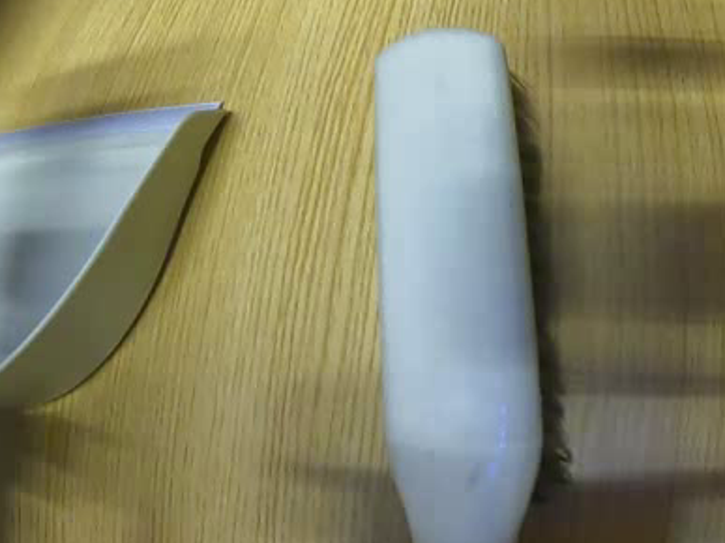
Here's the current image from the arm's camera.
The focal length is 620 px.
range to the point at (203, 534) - 178 mm
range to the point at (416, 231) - 122 mm
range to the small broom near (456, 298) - 117 mm
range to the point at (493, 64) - 134 mm
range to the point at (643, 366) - 147 mm
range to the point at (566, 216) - 164 mm
